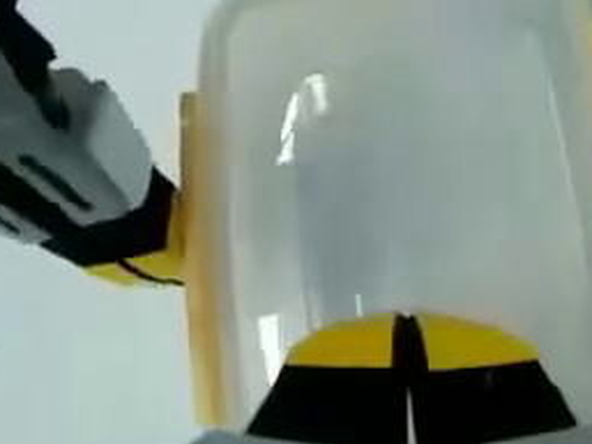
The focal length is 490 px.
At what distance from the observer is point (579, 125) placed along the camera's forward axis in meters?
0.184

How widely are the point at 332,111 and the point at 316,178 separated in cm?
3.3

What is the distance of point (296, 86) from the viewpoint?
0.239 m

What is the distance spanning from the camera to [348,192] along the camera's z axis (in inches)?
8.83

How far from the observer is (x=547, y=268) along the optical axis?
18.8cm

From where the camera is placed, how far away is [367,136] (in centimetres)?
22.3

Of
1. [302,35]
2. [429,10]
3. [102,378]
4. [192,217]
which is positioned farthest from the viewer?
[102,378]

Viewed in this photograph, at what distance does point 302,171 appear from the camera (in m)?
0.234

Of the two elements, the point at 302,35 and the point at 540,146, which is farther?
the point at 302,35

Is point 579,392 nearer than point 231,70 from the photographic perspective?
Yes

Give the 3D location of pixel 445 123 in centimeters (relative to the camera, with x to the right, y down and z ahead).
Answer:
(6.7, -4.4, 20.8)

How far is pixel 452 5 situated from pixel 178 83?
0.159 meters

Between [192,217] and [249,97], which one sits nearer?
[192,217]

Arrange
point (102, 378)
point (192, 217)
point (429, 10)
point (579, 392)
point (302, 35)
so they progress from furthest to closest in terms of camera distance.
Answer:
point (102, 378), point (302, 35), point (429, 10), point (579, 392), point (192, 217)

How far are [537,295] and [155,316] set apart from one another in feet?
0.640

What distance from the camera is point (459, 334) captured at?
9.7 cm

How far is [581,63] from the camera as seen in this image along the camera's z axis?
184 millimetres

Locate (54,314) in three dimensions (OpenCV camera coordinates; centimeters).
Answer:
(-16.5, 7.1, 29.9)

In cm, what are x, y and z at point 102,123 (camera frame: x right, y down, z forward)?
(-4.6, -2.0, 10.7)

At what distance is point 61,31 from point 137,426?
0.278 meters

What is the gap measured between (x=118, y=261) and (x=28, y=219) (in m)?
0.032

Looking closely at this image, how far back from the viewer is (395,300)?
213 mm
